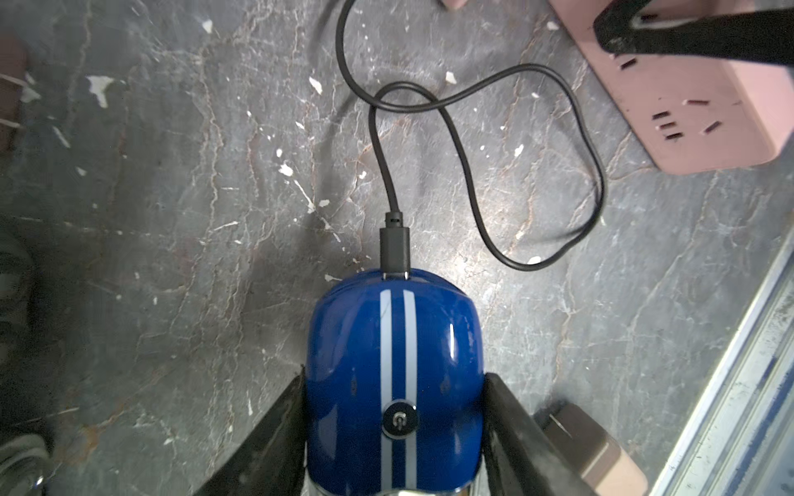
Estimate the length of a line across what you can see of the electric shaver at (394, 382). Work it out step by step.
True span: about 5.0 cm
Opposite edges: (306, 383), (484, 381)
Span in the image = sqrt((484 - 306)^2 + (383 - 381)^2) = 178 px
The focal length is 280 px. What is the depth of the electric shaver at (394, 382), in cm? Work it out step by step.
Distance from the camera = focal length * true span / span in the image = 280 * 5.0 / 178 = 7.9 cm
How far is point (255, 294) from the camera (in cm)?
12.2
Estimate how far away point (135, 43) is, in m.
0.106
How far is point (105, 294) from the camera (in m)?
0.112
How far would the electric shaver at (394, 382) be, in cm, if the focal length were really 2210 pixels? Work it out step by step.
Distance from the camera = focal length * true span / span in the image = 2210 * 5.0 / 178 = 62.1 cm
